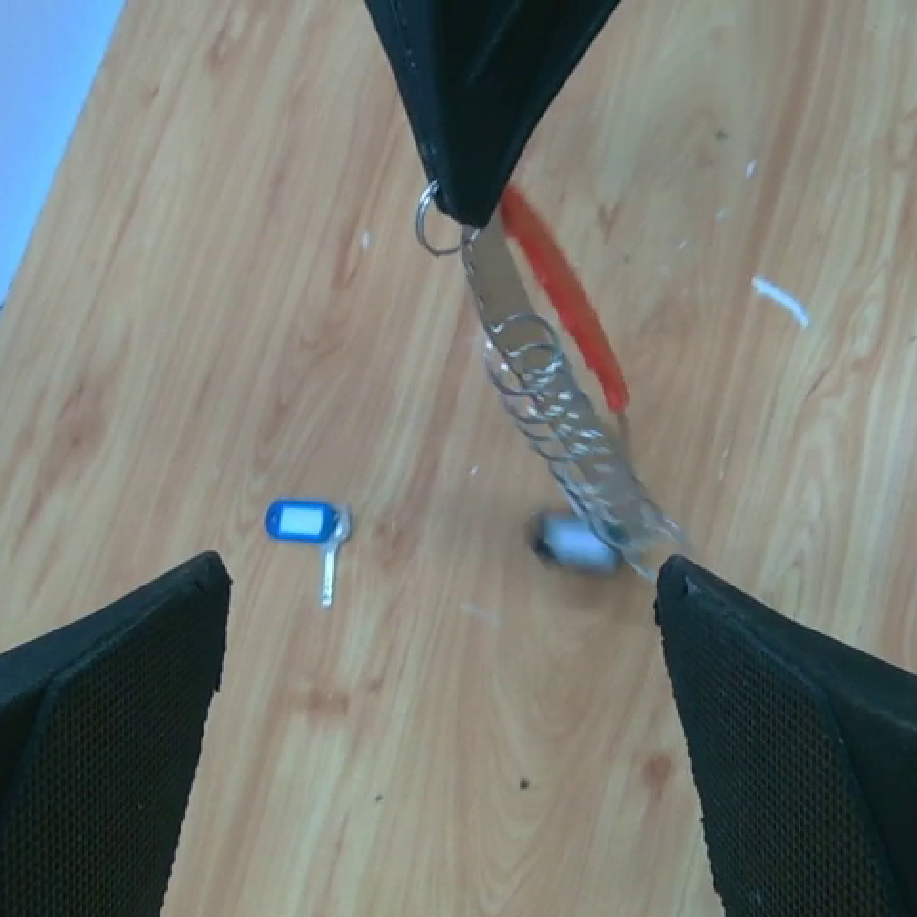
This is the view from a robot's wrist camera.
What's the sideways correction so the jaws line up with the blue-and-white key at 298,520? left: 8.0 centimeters
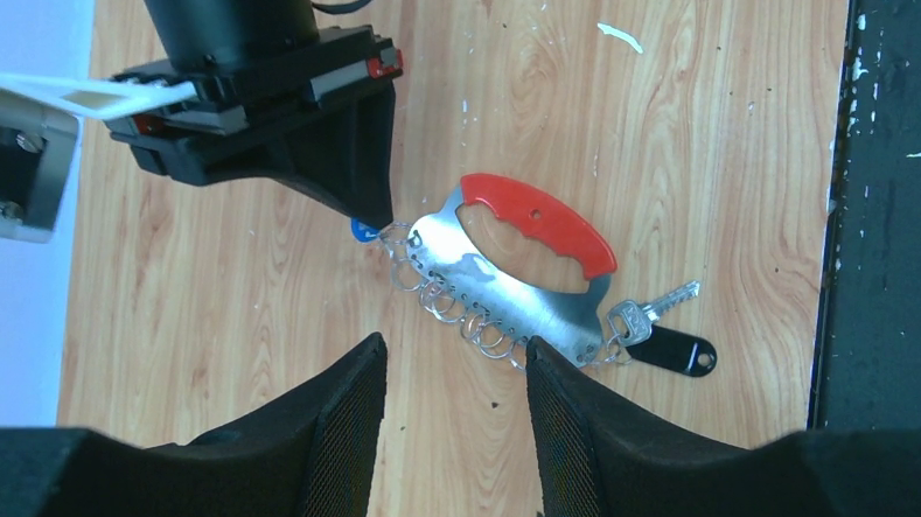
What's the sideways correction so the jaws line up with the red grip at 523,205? right: 4.1 centimeters
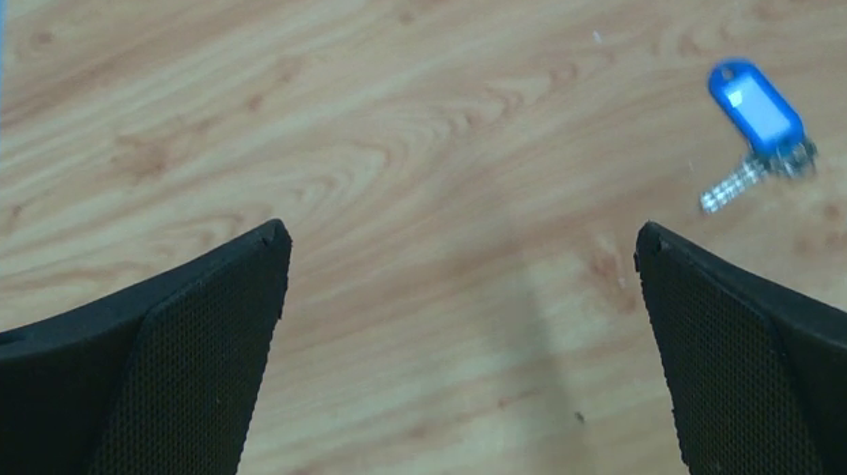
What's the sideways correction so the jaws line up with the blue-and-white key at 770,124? right: 12.9 centimeters
